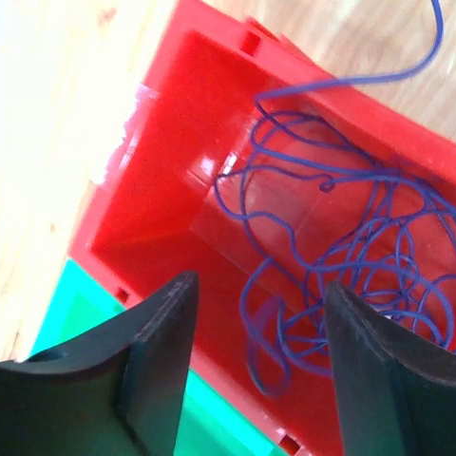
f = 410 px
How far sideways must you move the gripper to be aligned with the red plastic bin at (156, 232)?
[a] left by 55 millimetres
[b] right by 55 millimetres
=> [a] left by 55 millimetres
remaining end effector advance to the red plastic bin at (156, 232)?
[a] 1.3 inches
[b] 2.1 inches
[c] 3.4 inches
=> [b] 2.1 inches
